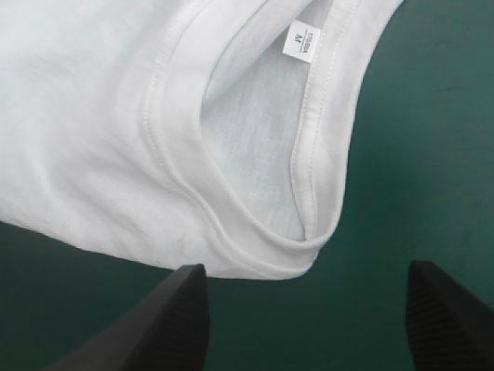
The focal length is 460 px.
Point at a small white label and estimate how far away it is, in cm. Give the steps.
Pixel: (300, 43)
Edge pixels: (296, 58), (306, 24)
Span in pixels = sqrt((306 - 296)^2 + (58 - 24)^2) = 35 px
True span ≈ 1.6 cm
Depth = focal length * true span / span in pixels = 460 * 1.6 / 35 = 21.0 cm
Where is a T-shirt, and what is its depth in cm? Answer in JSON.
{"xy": [179, 105], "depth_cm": 22.0}
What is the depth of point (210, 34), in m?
0.212
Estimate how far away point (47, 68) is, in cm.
22.6
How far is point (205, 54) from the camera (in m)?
0.214
